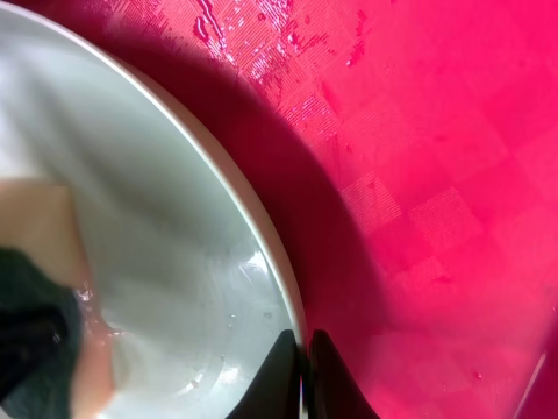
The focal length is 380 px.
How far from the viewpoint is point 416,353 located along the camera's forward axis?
99 mm

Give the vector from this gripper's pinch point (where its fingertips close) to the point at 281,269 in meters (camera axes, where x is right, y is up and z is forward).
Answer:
(-0.005, 0.019, 0.003)

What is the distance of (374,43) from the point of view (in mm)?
77

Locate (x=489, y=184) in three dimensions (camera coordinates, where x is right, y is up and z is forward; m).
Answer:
(0.045, 0.005, 0.077)

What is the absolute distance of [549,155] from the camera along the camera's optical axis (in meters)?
0.07

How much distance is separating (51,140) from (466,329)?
134 mm

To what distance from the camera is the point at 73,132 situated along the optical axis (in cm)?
11.8

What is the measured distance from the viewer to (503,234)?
3.13 inches

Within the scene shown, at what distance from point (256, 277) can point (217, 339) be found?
0.03 m

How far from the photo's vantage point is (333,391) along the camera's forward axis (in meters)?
0.06

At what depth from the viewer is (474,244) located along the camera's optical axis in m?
0.08

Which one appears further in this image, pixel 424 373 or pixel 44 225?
pixel 44 225

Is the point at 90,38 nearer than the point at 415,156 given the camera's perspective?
No

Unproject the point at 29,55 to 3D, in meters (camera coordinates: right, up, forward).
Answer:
(-0.072, 0.045, 0.113)

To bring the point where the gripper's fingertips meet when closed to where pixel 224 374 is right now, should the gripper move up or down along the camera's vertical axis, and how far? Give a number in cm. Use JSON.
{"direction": "down", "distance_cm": 2.0}

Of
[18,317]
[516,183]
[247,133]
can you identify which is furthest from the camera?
[18,317]

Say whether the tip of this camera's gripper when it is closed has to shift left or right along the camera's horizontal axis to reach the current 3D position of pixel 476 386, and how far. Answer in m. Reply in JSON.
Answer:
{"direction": "right", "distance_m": 0.046}

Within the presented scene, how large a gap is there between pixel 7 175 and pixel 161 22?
0.09 metres

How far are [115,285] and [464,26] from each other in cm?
12.9

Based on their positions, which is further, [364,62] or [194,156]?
[194,156]

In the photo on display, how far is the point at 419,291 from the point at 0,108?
0.14 metres

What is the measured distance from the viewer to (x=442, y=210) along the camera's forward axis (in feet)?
0.27

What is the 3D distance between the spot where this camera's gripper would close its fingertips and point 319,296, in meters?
0.01

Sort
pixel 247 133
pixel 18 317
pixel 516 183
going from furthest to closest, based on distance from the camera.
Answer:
pixel 18 317 > pixel 247 133 > pixel 516 183

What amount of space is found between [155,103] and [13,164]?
0.244ft

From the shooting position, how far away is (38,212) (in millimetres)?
137

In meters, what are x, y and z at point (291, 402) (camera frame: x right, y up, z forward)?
(0.002, -0.034, 0.066)
